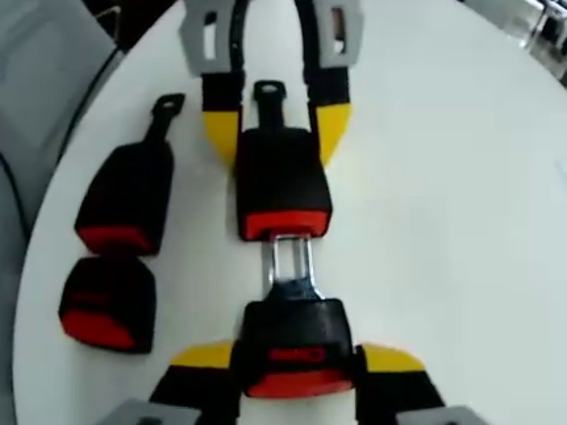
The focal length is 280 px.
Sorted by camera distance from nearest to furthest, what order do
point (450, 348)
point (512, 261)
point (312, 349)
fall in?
point (312, 349) → point (450, 348) → point (512, 261)

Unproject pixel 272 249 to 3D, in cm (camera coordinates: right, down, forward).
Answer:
(-0.6, 2.0, 15.2)

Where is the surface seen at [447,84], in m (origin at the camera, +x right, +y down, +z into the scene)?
(0.215, -0.170, 0.292)

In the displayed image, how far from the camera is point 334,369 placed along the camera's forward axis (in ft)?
0.339

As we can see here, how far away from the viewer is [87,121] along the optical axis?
0.705ft

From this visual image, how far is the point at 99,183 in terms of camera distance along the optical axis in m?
0.140

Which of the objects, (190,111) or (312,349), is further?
(190,111)

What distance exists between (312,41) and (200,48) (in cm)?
5.9

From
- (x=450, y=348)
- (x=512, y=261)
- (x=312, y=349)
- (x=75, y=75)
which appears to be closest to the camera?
(x=312, y=349)

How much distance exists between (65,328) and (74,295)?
2.1cm

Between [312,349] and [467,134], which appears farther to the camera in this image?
[467,134]

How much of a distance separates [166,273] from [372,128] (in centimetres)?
19.3

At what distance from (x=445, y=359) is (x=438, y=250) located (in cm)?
7.2

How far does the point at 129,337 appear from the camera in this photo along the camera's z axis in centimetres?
10.5

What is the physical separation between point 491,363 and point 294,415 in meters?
0.131

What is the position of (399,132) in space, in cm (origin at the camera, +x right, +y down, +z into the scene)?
(10.1, -7.1, 22.3)

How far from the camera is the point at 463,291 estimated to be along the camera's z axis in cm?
14.9

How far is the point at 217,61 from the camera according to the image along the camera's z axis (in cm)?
12.8

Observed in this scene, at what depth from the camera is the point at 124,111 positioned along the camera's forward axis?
0.728ft

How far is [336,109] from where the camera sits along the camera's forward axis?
0.150 m

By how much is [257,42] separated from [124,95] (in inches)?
6.76

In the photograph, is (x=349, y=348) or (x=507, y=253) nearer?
(x=349, y=348)

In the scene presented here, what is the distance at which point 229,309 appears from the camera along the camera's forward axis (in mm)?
139
